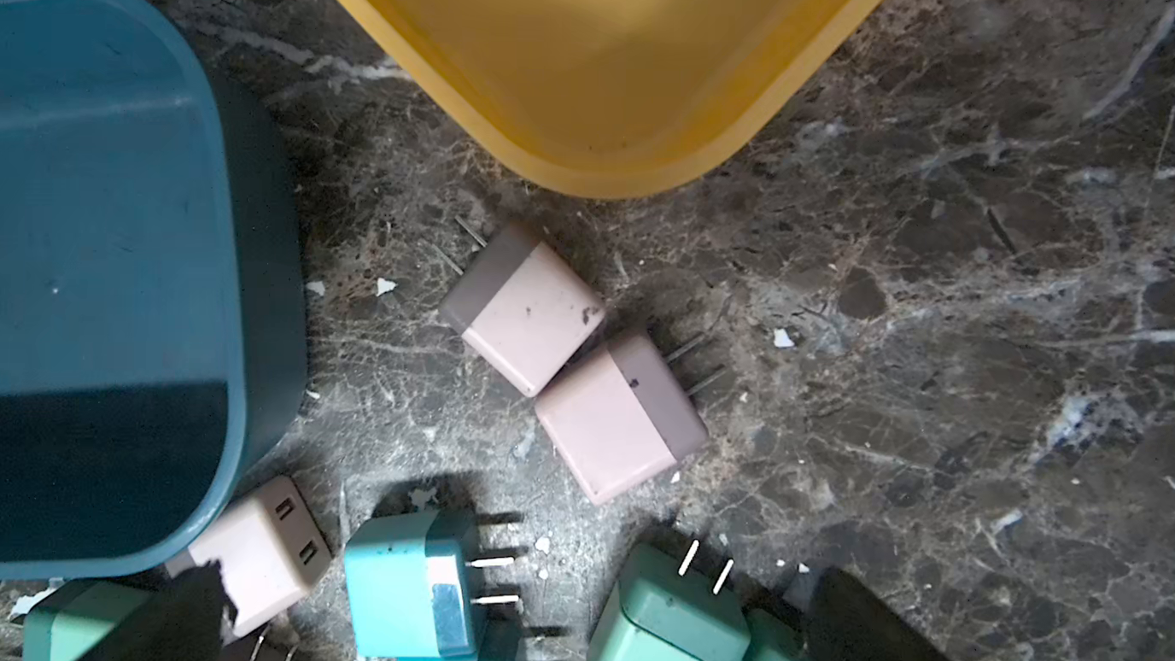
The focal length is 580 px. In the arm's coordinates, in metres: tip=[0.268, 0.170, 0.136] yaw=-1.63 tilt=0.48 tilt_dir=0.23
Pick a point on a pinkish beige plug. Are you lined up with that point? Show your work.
Pinkish beige plug: at (622, 422)
Spot straight below the gripper: (554, 424)
Gap right in the image ≈ 0.022 m
Gap up in the image ≈ 0.002 m
Image right, in the arm's axes = (cos(yaw), sin(yaw)) = (cos(-1.63), sin(-1.63)) = (-0.059, -0.998)
Image up, in the arm's axes = (-sin(yaw), cos(yaw)) = (0.998, -0.059)
Move = gap right × image right + gap up × image up = 0.022 × (-0.059, -0.998) + 0.002 × (0.998, -0.059) = (0.001, -0.022) m
Goal = tip + move = (0.268, 0.170) + (0.001, -0.022) = (0.269, 0.148) m
Distance to move = √(0.001² + (-0.022)²) = 0.022 m
Lined up (within 0.02 m)? 0.022 ≥ 0.02, so no
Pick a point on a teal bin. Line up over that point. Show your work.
Teal bin: at (1, 326)
Spot straight below the gripper: (554, 424)
Gap right in the image ≈ -0.235 m
Gap up in the image ≈ 0.023 m
Image right, in the arm's axes = (cos(yaw), sin(yaw)) = (cos(-1.63), sin(-1.63)) = (-0.059, -0.998)
Image up, in the arm's axes = (-sin(yaw), cos(yaw)) = (0.998, -0.059)
Move = gap right × image right + gap up × image up = -0.235 × (-0.059, -0.998) + 0.023 × (0.998, -0.059) = (0.037, 0.233) m
Goal = tip + move = (0.268, 0.170) + (0.037, 0.233) = (0.305, 0.403) m
Distance to move = √(0.037² + 0.233²) = 0.236 m
Already lined up (within 0.02 m)? 0.236 ≥ 0.02, so no
